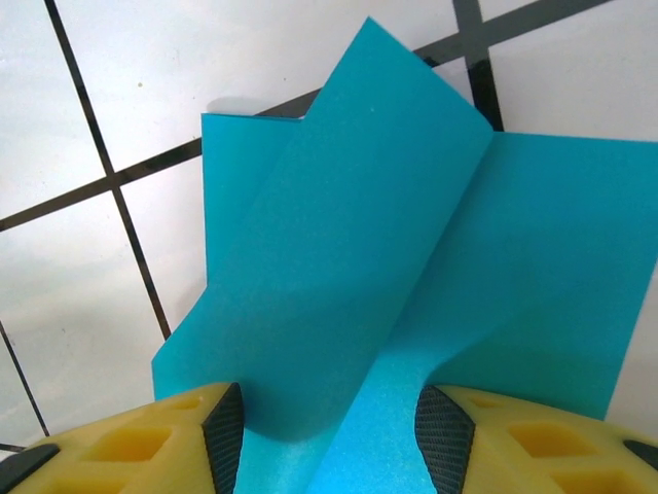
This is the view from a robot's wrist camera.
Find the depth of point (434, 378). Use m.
Estimated at 0.085 m.
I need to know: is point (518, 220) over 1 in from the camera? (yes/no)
yes
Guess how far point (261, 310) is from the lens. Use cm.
Point (261, 310) sits about 8.2 cm away.
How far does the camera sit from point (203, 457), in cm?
6.9 cm, roughly.
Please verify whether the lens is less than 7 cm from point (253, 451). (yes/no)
no
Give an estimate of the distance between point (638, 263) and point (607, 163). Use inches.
Just about 0.7 in.
